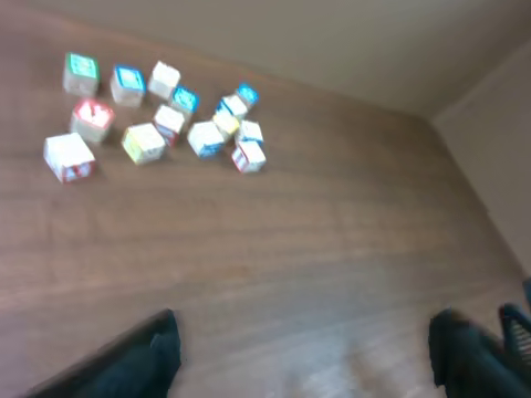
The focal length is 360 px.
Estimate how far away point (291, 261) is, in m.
0.466
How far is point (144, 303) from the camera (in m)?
0.334
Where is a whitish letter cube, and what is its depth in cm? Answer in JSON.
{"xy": [68, 154], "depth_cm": 34.0}
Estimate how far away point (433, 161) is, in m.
0.907
